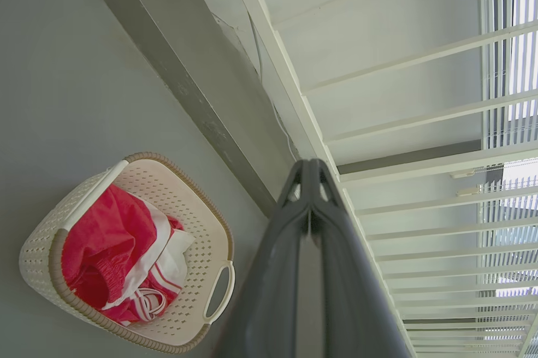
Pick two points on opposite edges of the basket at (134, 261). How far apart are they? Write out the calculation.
Actual span ≈ 24.6 cm
Opposite edges: (89, 322), (193, 183)
Apparent span = √((193 - 89)² + (322 - 183)²) = 174 px
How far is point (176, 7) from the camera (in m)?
0.63
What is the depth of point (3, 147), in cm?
34.7
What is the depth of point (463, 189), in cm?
106.4
